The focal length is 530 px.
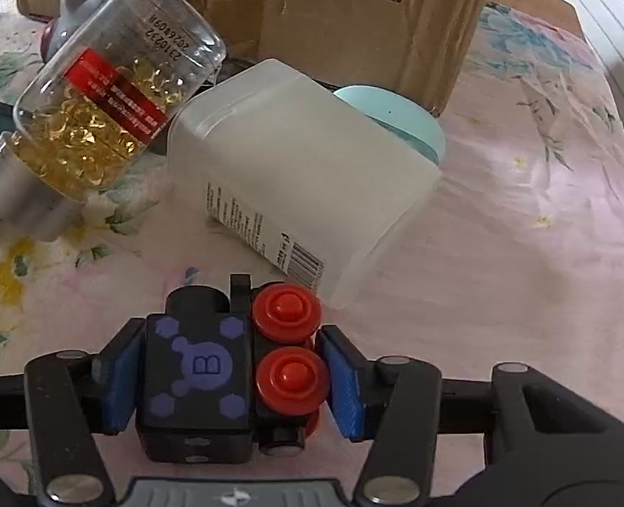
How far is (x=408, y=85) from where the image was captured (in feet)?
0.806

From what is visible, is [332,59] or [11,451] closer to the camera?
[11,451]

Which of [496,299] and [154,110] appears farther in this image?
[496,299]

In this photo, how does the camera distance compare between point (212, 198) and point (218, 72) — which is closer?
point (212, 198)

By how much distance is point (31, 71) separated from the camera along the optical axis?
232 millimetres

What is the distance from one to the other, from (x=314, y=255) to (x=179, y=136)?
0.063 metres

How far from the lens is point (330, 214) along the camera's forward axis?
16.5cm

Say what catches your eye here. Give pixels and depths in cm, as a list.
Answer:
- capsule bottle (103, 106): 15.1 cm
- open cardboard box (254, 5): 23.1 cm
- teal lid (397, 113): 23.2 cm
- frosted white container (304, 163): 17.3 cm

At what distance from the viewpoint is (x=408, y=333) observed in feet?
0.621

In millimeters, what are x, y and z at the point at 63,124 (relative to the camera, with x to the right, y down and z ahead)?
(-77, -40, 150)

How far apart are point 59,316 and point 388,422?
0.129m

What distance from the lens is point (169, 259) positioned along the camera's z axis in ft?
0.616

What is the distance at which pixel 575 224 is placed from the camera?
0.782 ft

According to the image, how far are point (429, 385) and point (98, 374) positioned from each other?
0.208 ft

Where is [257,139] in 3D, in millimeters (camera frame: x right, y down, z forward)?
(-18, -38, 175)

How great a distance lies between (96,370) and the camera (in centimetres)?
10.1

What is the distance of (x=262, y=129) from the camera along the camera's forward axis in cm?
17.8

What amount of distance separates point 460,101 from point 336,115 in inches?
4.92
